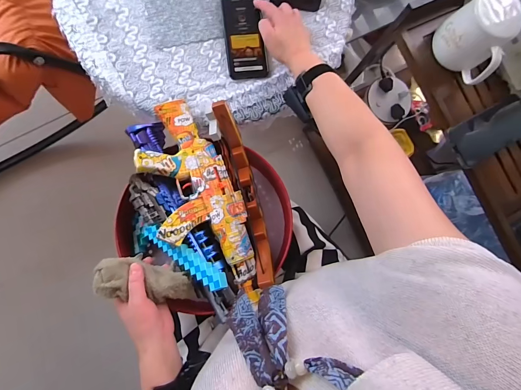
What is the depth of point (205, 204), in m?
0.462
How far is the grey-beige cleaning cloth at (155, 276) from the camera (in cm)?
46.4
